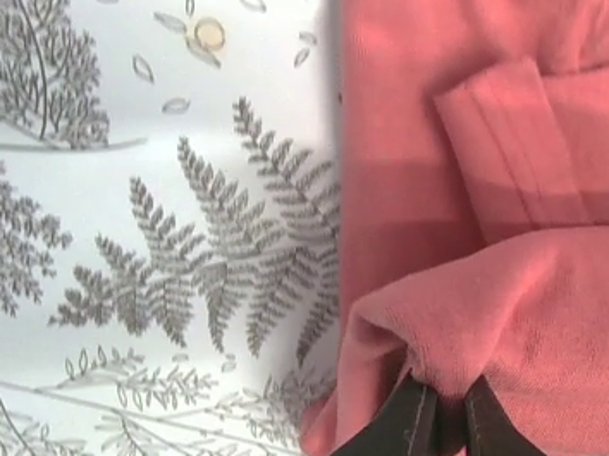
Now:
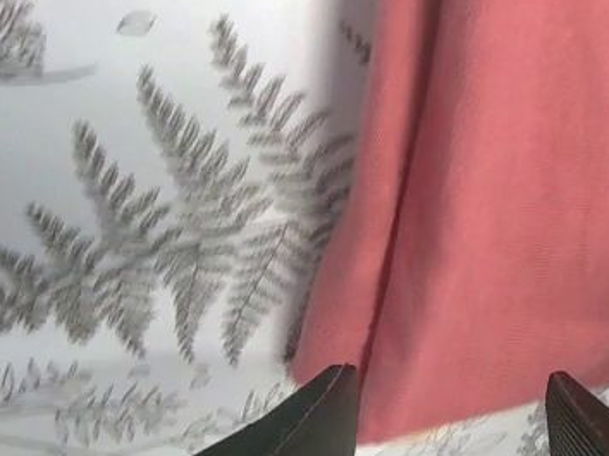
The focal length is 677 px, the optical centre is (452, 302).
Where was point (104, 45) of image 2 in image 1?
[152, 122]
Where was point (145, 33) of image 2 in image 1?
[183, 112]
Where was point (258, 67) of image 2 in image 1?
[271, 134]
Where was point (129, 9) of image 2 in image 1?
[171, 96]
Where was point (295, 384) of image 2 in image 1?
[311, 377]
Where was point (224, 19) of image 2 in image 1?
[243, 99]
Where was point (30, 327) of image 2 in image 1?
[99, 322]
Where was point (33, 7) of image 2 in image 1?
[100, 99]
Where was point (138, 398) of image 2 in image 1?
[180, 377]
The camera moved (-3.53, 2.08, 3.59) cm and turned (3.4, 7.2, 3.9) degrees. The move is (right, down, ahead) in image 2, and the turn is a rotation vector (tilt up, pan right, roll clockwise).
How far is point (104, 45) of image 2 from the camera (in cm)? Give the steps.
Same point in image 1: (152, 122)
Lens distortion: small
Corrected for the turn = (152, 122) rotated by (-3.4, -7.2, -3.9) degrees = (38, 179)
Disparity in y = 179 − 45 = 134 px
Pixels from centre = 179 − 302 = -123 px
Depth = (focal length × move down − pixels from centre × move ahead) ÷ disparity = (677 × 2.08 − (-123) × 3.59) ÷ 134 = (1408.16 − (-441.57)) ÷ 134 = 1849.73 ÷ 134 = 13.8 cm
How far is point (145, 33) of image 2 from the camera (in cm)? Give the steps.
Same point in image 1: (183, 112)
Lens distortion: small
Corrected for the turn = (183, 112) rotated by (-3.4, -7.2, -3.9) degrees = (72, 167)
Disparity in y = 167 − 33 = 134 px
Pixels from centre = 167 − 302 = -135 px
Depth = (focal length × move down − pixels from centre × move ahead) ÷ disparity = (677 × 2.08 − (-135) × 3.59) ÷ 134 = (1408.16 − (-484.65)) ÷ 134 = 1892.81 ÷ 134 = 14.1 cm
